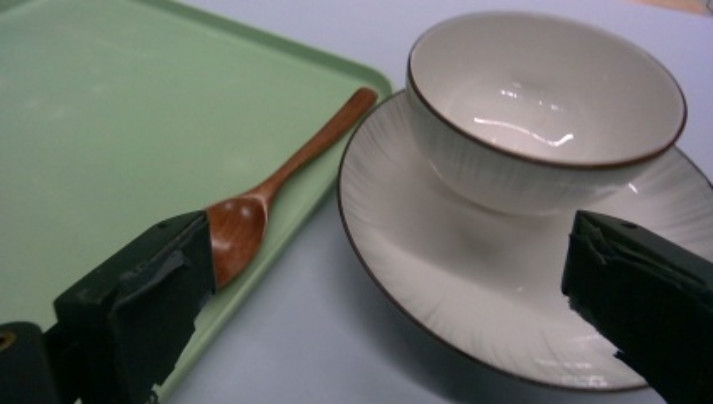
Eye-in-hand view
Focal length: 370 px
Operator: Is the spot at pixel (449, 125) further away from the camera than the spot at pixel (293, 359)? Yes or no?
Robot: No.
